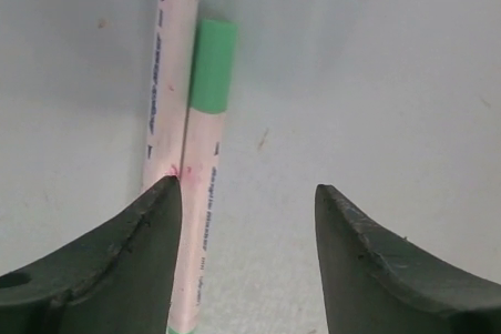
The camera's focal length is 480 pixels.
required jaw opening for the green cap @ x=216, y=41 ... 0.013 m.
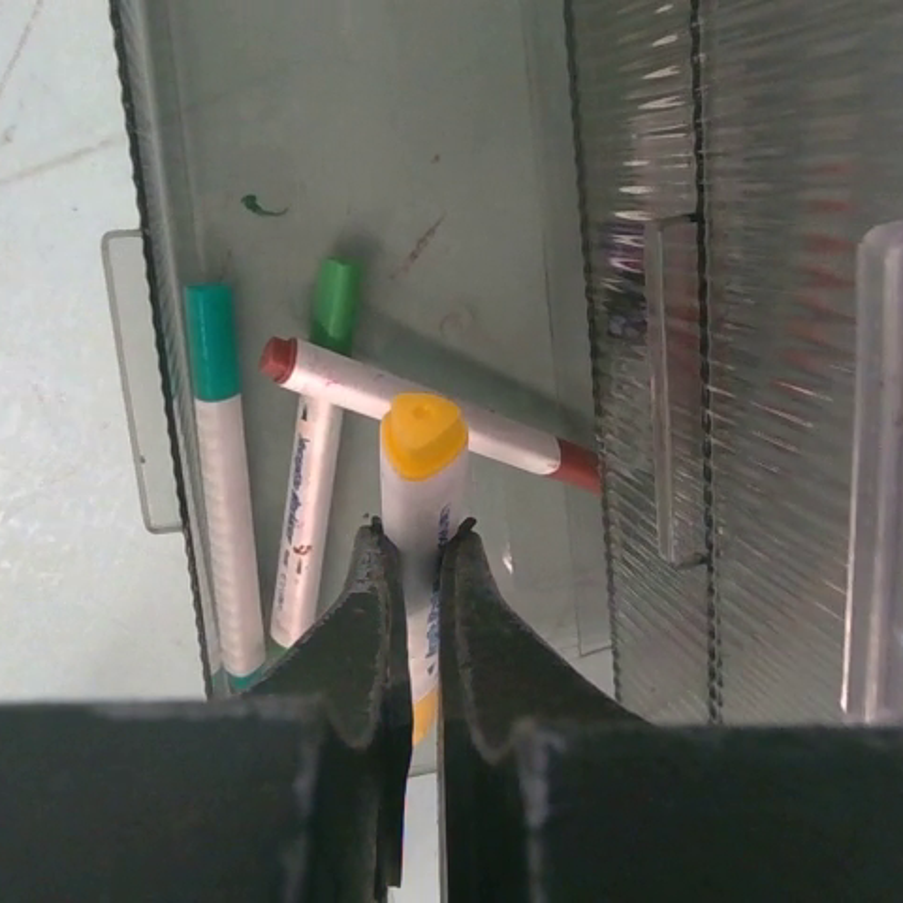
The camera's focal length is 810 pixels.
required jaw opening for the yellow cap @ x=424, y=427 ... 0.012 m.
